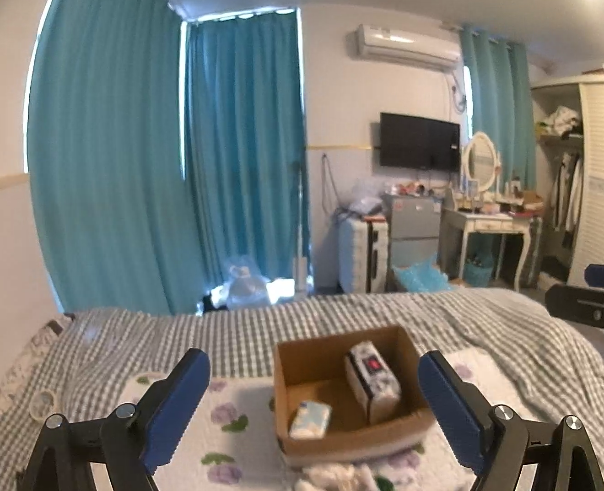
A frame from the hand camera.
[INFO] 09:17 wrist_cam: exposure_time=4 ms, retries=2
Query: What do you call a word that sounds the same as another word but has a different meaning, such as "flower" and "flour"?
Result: Such a word is called a homophone.
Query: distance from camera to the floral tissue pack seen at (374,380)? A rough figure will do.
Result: About 14 in
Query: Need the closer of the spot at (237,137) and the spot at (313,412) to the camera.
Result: The spot at (313,412)
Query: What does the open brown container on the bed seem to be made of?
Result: It seems to be made of cardboard.
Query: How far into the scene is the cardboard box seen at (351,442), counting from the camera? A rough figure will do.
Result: About 10 in
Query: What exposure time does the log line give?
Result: 4 ms
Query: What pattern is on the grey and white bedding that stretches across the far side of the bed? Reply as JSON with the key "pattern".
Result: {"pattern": "checked"}
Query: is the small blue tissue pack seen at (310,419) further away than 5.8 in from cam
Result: Yes
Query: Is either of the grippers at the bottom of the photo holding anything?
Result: No, neither gripper appears to be holding anything.
